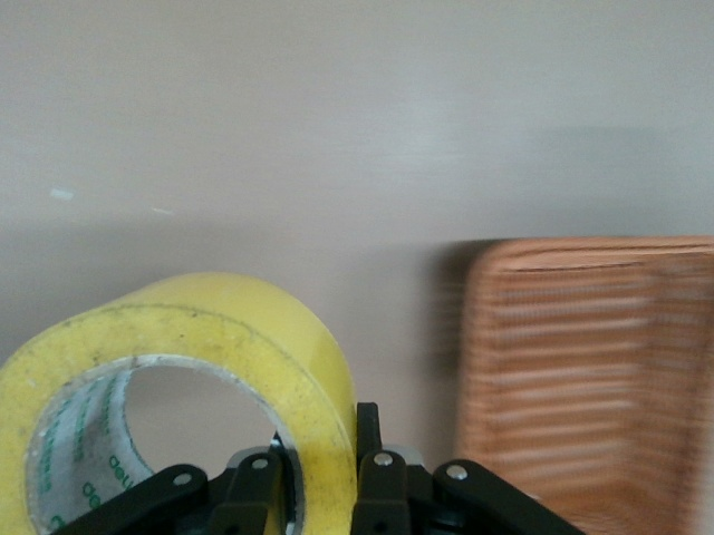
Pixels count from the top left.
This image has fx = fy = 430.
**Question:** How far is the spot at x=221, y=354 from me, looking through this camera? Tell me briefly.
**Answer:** Around 11.2 cm.

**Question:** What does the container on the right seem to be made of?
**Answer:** Woven wicker or wicker-like plastic

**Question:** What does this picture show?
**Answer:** It shows a black gripper with a roll of yellow tape between its fingers, beside an orange-brown woven basket on a light grey surface.

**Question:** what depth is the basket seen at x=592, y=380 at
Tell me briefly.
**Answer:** Its depth is about 41.4 cm.

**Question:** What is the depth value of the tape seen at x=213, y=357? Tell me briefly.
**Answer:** It's about 11.2 cm away.

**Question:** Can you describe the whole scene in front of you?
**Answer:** My black gripper is holding a roll of yellow tape, with one finger inside the roll and the other outside it. To the right is an orange-brown woven basket, which looks empty. Both are over a plain, pale grey surface.

